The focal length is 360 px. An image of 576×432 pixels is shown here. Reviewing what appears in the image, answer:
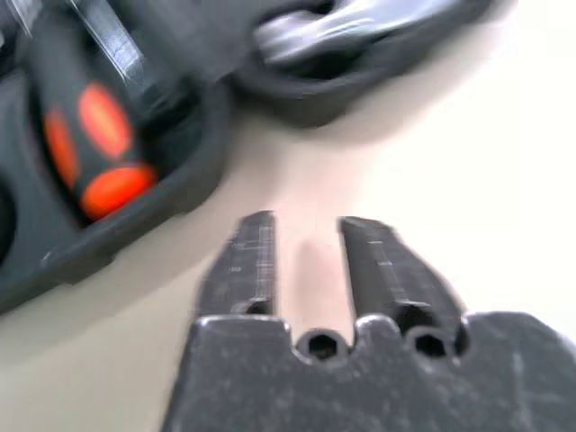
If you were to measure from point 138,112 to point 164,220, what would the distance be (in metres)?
0.039

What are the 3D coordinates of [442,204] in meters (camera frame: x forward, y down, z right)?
(0.126, -0.002, 0.055)

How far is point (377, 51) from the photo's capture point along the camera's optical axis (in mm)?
126

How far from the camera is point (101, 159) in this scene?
112 millimetres

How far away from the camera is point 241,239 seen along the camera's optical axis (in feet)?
0.288

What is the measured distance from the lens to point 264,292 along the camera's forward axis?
0.068 metres

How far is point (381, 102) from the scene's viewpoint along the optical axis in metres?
0.144

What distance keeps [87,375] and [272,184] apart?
8.9 cm

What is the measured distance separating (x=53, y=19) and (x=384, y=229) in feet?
0.489

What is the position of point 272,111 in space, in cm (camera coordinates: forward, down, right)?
(14.3, -4.0, -0.6)

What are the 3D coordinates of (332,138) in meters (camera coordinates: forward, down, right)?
(0.140, -0.029, 0.018)

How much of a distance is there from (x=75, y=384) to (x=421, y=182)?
0.447 ft

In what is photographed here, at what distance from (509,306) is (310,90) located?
0.312 ft

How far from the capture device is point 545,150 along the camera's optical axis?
131 millimetres

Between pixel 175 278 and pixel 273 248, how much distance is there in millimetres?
55

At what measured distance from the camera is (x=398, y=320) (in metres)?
0.069

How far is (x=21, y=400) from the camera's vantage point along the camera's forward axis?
113 millimetres

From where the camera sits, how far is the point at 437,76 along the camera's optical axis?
14.7cm
